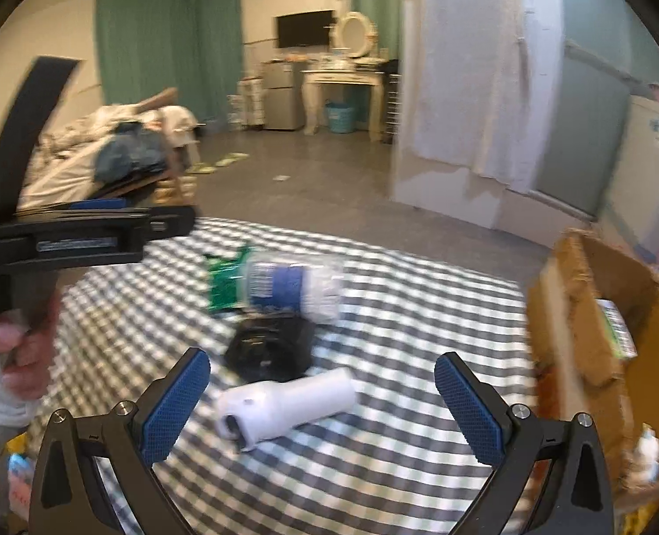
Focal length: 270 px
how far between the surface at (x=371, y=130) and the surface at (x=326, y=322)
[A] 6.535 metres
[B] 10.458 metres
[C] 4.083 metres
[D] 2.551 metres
[D]

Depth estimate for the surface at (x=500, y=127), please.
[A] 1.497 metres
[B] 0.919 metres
[B]

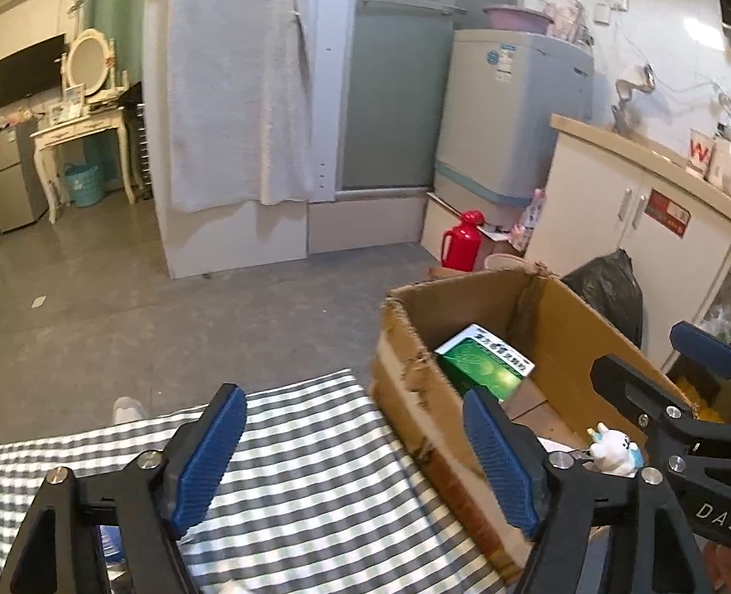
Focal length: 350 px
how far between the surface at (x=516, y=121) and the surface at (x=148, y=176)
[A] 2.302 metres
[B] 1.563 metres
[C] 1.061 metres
[A]

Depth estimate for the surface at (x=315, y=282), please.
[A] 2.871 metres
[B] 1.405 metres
[B]

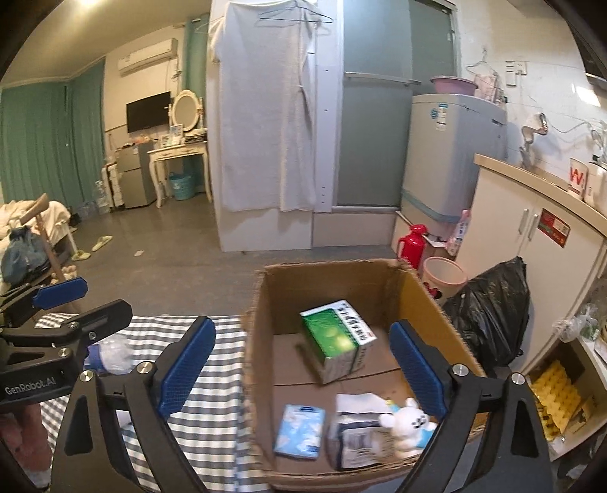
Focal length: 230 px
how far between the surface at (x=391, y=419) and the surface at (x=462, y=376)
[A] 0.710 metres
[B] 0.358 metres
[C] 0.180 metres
[C]

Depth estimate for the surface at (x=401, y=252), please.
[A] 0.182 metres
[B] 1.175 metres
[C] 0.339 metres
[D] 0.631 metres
[B]

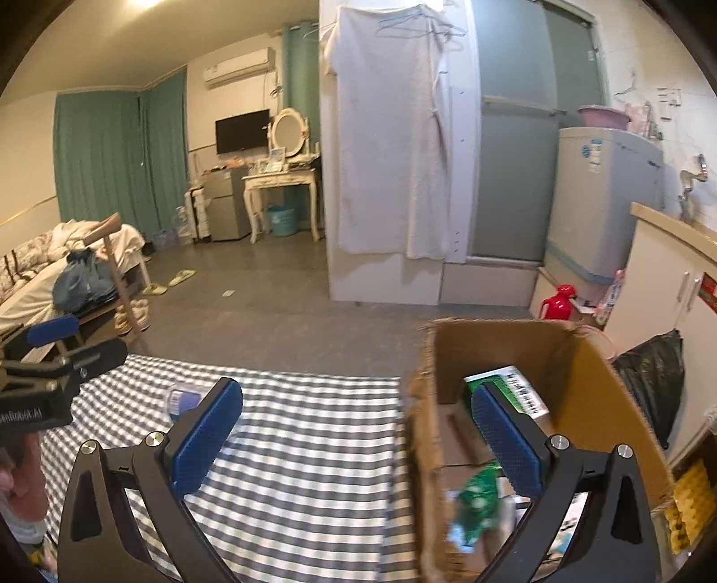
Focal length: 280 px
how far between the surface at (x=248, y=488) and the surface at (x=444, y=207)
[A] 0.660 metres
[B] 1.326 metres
[B]

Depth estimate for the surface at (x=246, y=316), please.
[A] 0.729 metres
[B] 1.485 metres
[B]

